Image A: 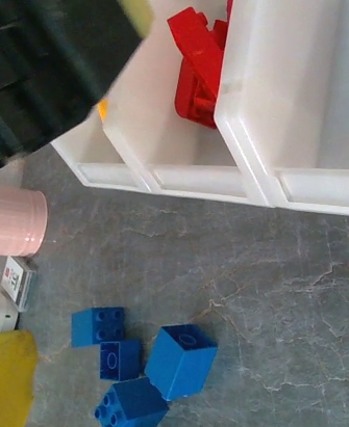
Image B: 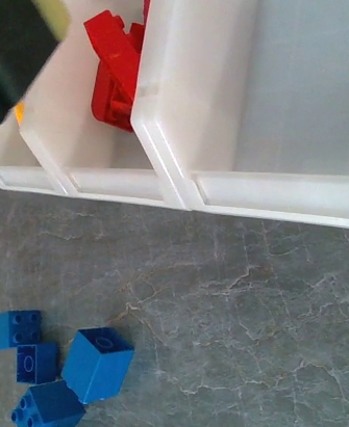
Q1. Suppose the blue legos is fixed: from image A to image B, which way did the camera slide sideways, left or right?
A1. right

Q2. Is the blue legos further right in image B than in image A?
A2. no

